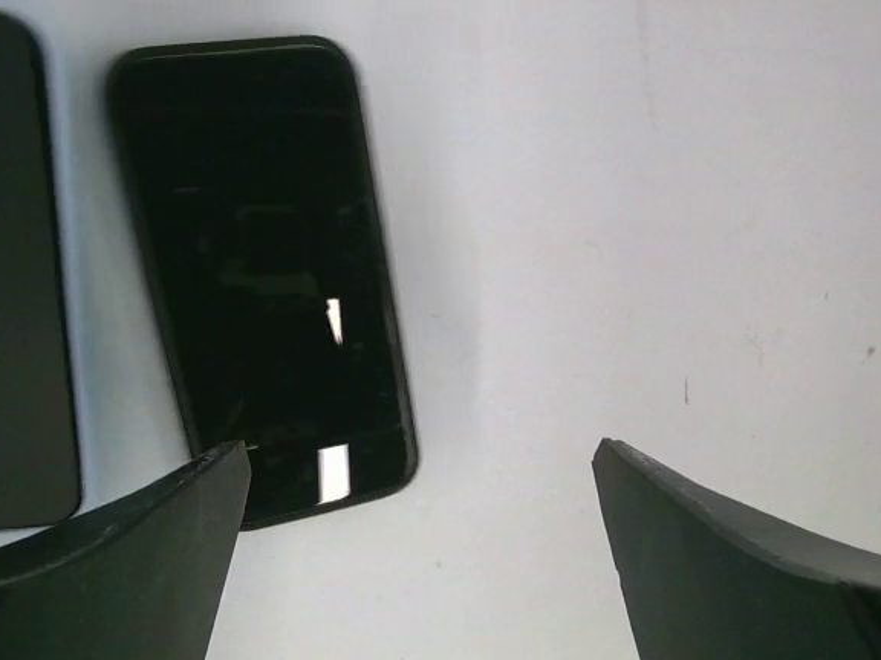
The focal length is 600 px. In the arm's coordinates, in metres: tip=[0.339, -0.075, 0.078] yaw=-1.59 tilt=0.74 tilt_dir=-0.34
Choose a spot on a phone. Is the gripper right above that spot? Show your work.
Phone: pixel (240, 136)
Where the gripper would land: (371, 389)
Offset right in the picture ≈ -0.040 m
Offset up in the picture ≈ 0.082 m
Picture right, in the arm's axes = (cos(yaw), sin(yaw)) = (cos(-1.59), sin(-1.59)) = (-0.019, -1.000)
Picture up, in the arm's axes = (-sin(yaw), cos(yaw)) = (1.000, -0.019)
Move = offset right × picture right + offset up × picture up = -0.040 × (-0.019, -1.000) + 0.082 × (1.000, -0.019) = (0.083, 0.038) m
Target = tip + move = (0.339, -0.075) + (0.083, 0.038) = (0.422, -0.037) m
Length of the move = √(0.083² + 0.038²) = 0.091 m
Lined up (within 0.02 m)? 0.091 ≥ 0.02, so no
